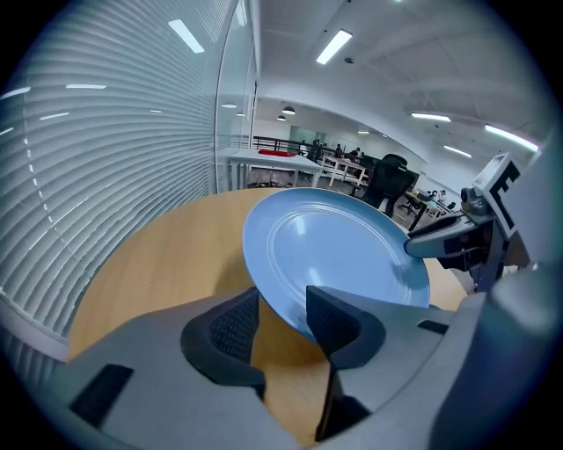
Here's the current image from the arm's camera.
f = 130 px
What's the range from the camera to the surface at (308, 102)? (Unit: metres) A rough figure will do. Return JSON. Answer: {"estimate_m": 3.3}
Ranking the surface at (320, 104) and the surface at (265, 312) by distance from the camera, which comes out farther? Return JSON. Answer: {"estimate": "surface at (320, 104)"}
Find the distance between the surface at (320, 184) and the camera. (Unit: metres) A rough figure will do. Return JSON. Answer: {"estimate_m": 4.0}
distance from the surface at (320, 184) to the surface at (307, 343)? (Unit: metres) A rough figure will do. Return JSON. Answer: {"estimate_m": 4.3}
closer one? the surface at (225, 148) / the surface at (307, 343)
Return JSON. Answer: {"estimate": "surface at (307, 343)"}
the camera and the surface at (228, 163) more than 2 meters apart? Return JSON. Answer: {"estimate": false}
Please give distance of the surface at (225, 148) from the surface at (308, 102). (Unit: metres) A rough figure will do. Return JSON. Answer: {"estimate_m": 4.1}
